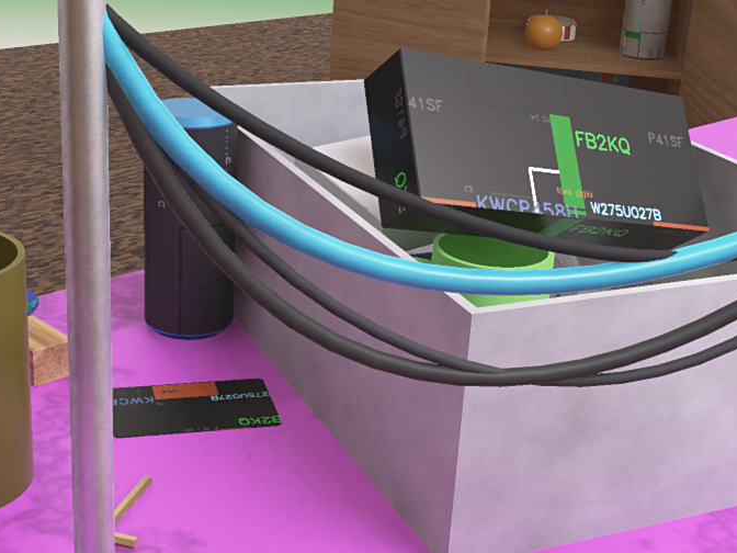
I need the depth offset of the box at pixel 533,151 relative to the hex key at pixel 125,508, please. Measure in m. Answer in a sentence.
My estimate is 0.097 metres.
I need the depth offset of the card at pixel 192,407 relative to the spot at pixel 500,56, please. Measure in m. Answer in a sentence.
My estimate is -1.400 metres.
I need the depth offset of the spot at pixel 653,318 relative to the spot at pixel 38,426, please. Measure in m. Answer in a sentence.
My estimate is -0.097 metres.
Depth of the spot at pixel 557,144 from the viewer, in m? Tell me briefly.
0.671 metres.
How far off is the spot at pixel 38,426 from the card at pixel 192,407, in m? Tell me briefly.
Around 0.079 metres.
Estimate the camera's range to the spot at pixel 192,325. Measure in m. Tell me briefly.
Roughly 0.733 metres.
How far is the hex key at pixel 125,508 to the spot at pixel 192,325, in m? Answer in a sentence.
It's about 0.186 metres.
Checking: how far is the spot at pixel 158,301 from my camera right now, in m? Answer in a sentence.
Its depth is about 0.732 metres.
